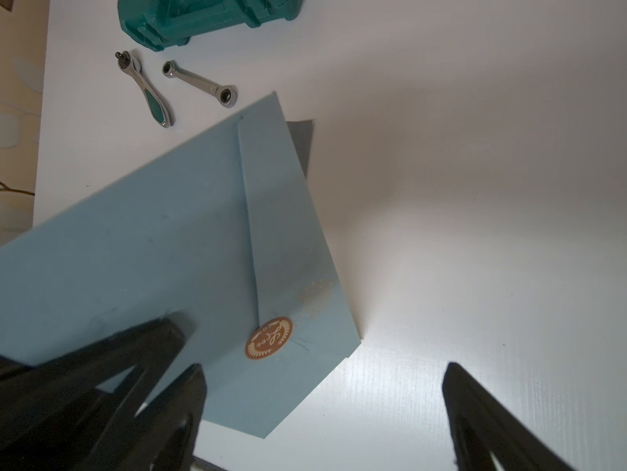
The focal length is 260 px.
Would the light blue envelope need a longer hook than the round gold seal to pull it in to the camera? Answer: no
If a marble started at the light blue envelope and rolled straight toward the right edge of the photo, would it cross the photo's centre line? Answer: yes
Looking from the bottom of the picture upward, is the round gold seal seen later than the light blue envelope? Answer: no
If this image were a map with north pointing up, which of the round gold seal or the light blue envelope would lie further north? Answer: the light blue envelope
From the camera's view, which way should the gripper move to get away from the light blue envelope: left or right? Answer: right
